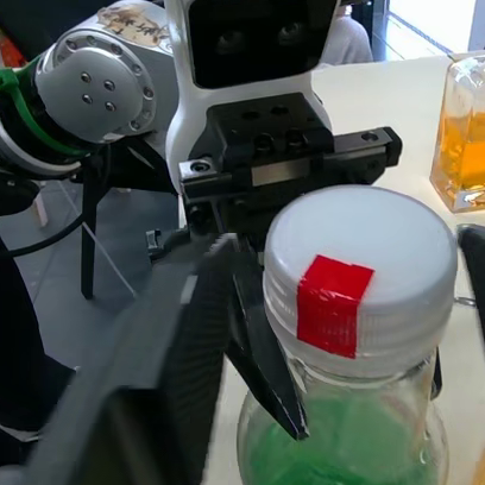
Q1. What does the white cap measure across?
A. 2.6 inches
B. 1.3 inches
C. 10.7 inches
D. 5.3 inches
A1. B. 1.3 inches

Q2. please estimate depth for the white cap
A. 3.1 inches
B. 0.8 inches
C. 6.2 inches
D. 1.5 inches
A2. A. 3.1 inches

